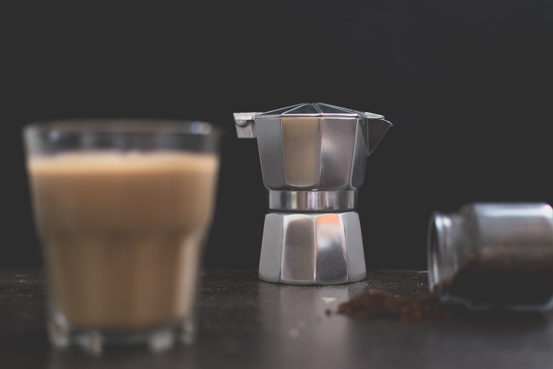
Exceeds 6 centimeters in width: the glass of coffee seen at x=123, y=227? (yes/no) Yes.
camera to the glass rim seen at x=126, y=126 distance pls Roughly 42.1 centimeters.
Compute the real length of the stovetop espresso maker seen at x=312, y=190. Roughly 11.8 centimeters.
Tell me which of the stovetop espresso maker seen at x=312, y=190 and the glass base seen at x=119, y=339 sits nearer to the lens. The glass base.
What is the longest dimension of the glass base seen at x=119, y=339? Roughly 6.5 centimeters.
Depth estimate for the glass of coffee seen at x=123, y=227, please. Roughly 42.5 centimeters.
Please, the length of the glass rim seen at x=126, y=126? Roughly 8.6 centimeters.
